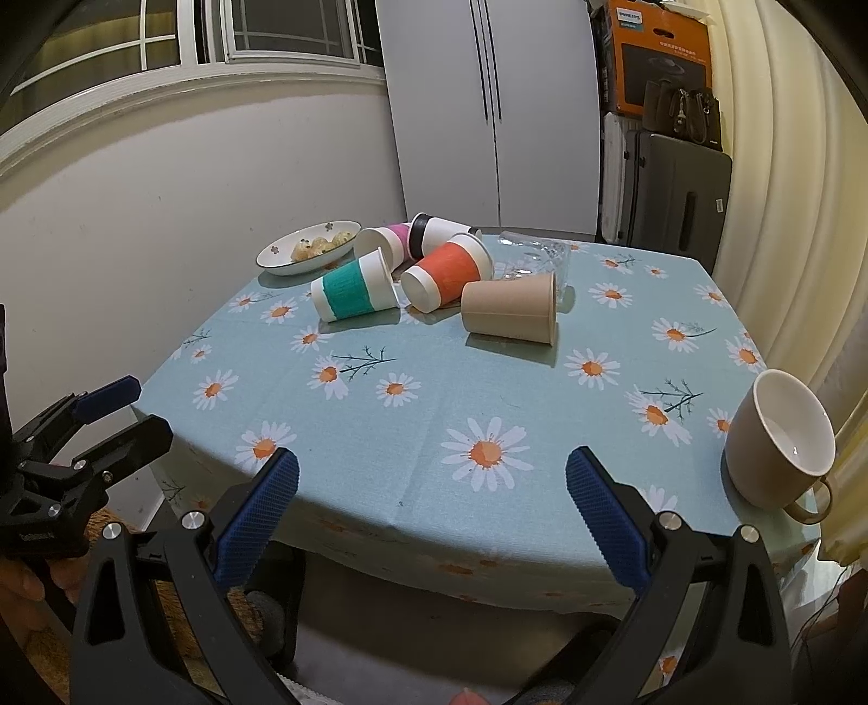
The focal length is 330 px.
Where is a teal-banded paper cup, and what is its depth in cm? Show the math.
Pixel: (359, 287)
Edges: (345, 264), (359, 314)
Size in the image = sqrt((359 - 345)^2 + (314 - 264)^2) = 52 px
True size: about 5.9 cm
Distance = focal length * true size / size in the image = 330 * 5.9 / 52 = 37.4 cm
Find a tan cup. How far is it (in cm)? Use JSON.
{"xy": [516, 307], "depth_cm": 28.6}
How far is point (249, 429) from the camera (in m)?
0.275
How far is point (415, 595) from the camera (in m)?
0.484
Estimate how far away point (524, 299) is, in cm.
28.3
